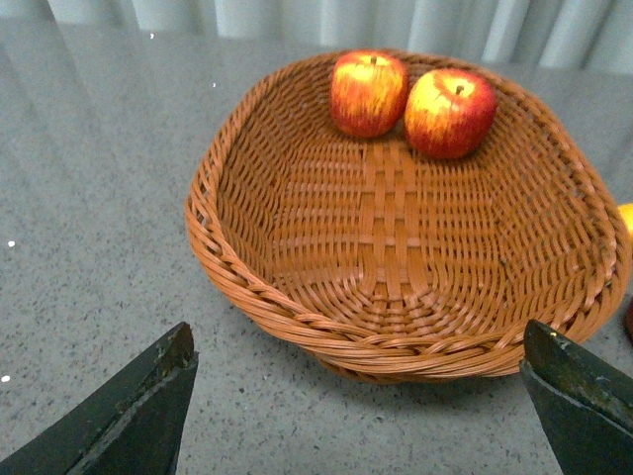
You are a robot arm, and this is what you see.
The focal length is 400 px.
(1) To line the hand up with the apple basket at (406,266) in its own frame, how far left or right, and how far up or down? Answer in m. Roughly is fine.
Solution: Right 0.05 m, down 0.07 m.
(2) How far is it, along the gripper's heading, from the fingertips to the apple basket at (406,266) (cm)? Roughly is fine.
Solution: 13 cm.
